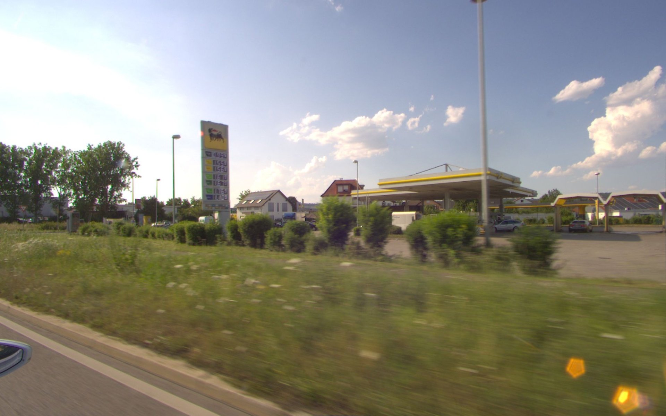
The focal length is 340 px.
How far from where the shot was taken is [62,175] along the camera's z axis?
2745 inches

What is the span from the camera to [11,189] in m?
76.2

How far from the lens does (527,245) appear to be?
375 inches

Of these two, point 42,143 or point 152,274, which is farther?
point 42,143

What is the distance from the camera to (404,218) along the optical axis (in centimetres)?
4072

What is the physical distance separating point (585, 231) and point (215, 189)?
40453 mm

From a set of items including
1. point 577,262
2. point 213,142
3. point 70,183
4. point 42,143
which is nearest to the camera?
point 577,262

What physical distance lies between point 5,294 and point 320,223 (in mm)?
9540

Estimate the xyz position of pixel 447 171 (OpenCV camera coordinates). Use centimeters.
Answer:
(1276, -463, 3801)

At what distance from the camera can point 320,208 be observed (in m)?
13.6

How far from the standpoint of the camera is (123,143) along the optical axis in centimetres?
7386

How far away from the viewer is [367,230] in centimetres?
1221

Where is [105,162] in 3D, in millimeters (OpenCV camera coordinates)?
(-46591, -10208, 69781)

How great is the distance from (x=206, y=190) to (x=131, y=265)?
12081 millimetres

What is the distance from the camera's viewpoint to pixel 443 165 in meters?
37.8

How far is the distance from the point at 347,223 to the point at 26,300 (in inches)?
386

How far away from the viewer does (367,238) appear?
12.1 meters

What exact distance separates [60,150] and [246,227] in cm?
8393

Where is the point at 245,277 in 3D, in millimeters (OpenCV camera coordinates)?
(-1663, 1156, 6472)

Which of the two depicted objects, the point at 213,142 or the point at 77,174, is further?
the point at 77,174

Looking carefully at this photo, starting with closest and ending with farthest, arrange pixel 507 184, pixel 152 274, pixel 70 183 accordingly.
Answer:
pixel 152 274
pixel 507 184
pixel 70 183

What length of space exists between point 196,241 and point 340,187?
54.4 m
